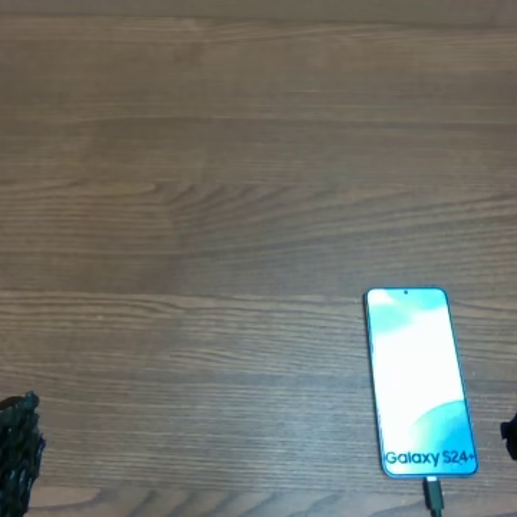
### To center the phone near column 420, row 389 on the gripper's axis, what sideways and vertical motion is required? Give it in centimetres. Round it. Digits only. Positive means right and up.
13, -20

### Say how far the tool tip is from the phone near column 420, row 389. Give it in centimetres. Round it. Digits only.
33

